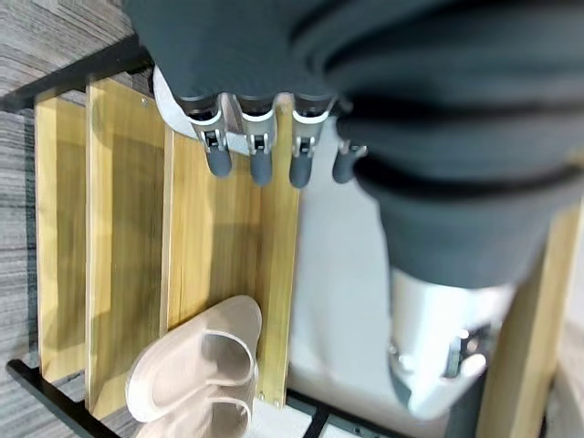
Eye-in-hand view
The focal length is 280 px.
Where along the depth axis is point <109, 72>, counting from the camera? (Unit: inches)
14.5
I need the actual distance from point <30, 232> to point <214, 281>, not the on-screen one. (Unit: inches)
18.0
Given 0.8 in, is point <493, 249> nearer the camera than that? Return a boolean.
false
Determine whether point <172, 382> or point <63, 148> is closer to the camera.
point <172, 382>
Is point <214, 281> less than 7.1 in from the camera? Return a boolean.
false
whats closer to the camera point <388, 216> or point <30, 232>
point <388, 216>
